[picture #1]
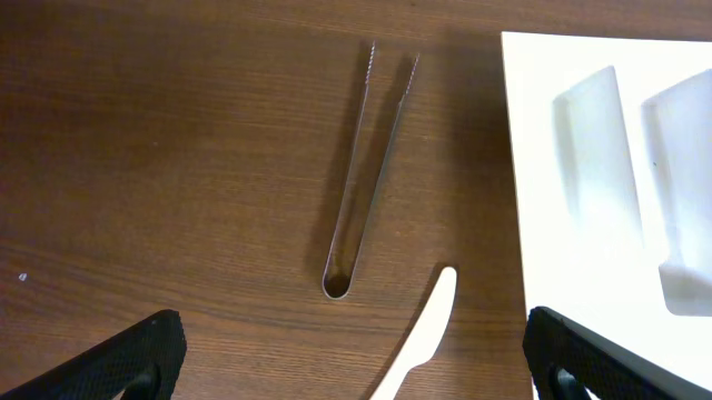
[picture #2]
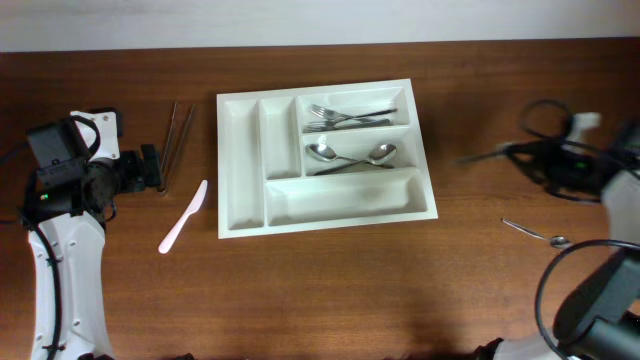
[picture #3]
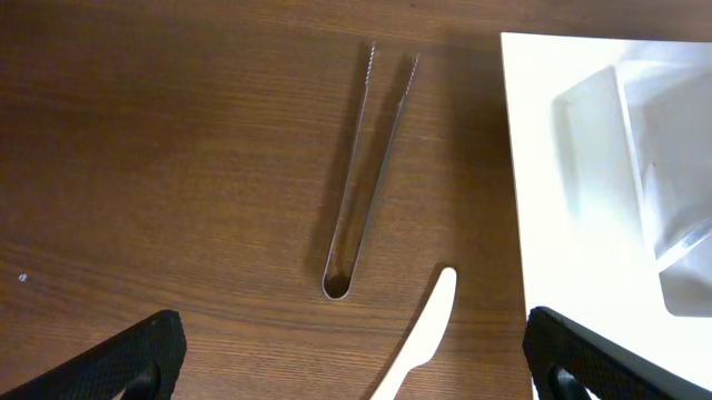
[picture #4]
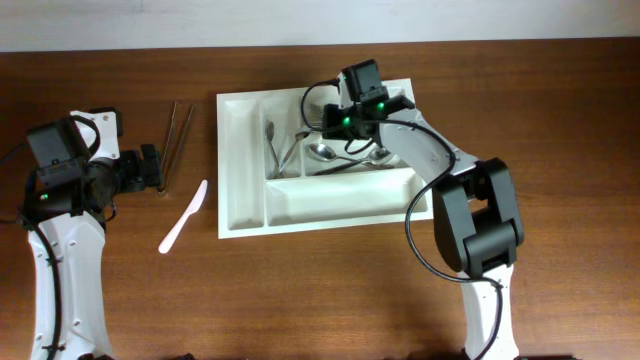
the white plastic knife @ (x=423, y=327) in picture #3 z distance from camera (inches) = 11
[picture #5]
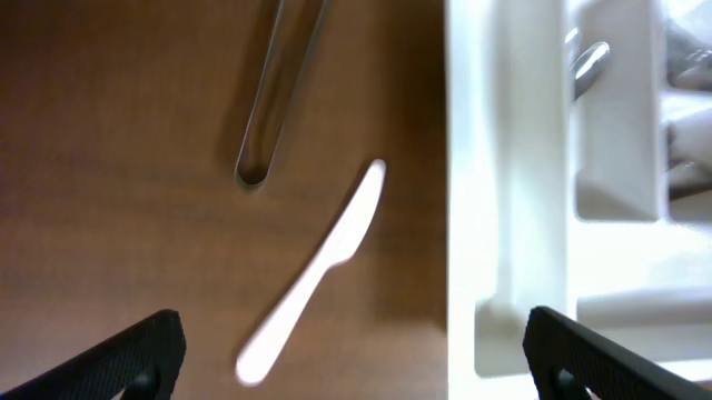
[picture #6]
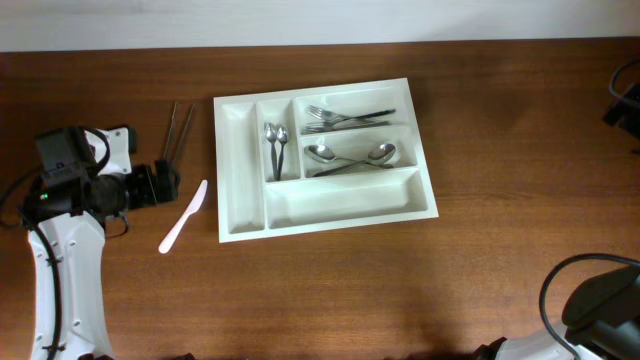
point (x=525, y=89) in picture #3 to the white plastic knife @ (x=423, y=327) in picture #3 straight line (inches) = 8
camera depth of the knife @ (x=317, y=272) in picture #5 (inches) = 10
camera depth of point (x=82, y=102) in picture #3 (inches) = 13
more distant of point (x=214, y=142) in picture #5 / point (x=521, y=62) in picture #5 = point (x=521, y=62) in picture #5
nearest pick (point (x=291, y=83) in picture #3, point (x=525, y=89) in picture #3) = point (x=525, y=89) in picture #3
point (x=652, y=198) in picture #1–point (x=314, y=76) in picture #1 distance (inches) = 12
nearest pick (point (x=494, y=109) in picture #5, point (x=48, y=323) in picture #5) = point (x=48, y=323) in picture #5
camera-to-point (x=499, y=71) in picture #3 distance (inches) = 13
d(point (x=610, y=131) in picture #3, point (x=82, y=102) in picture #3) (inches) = 18
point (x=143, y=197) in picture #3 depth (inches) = 12
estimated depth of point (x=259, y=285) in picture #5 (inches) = 10
